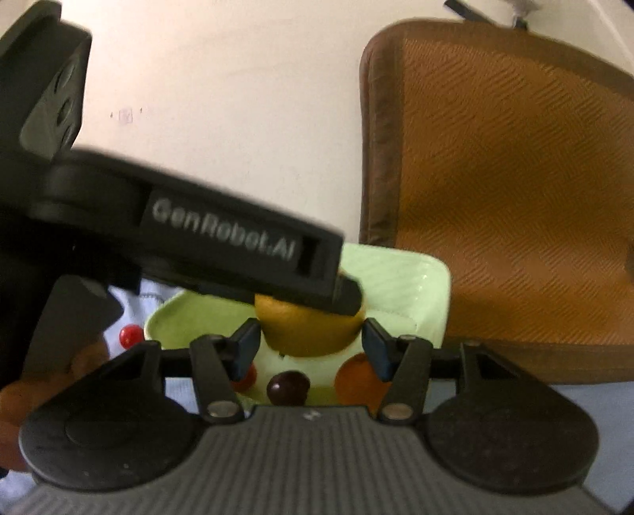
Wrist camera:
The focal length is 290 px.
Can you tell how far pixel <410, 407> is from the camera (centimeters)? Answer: 5.9 centimeters
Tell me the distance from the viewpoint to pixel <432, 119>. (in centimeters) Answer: 23.0 centimeters
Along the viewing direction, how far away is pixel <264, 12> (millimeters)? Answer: 241 millimeters
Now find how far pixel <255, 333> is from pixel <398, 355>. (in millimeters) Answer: 61 millimeters
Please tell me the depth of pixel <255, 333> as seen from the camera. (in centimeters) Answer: 12.3 centimeters
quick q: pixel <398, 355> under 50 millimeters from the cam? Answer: nope
